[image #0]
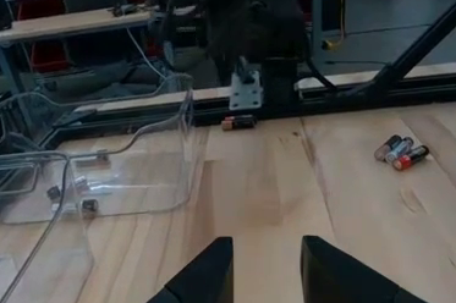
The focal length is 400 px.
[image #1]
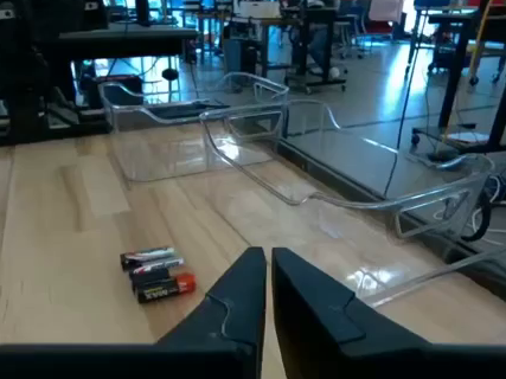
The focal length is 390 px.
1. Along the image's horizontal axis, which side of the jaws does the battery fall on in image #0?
right
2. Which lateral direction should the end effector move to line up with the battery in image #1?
left
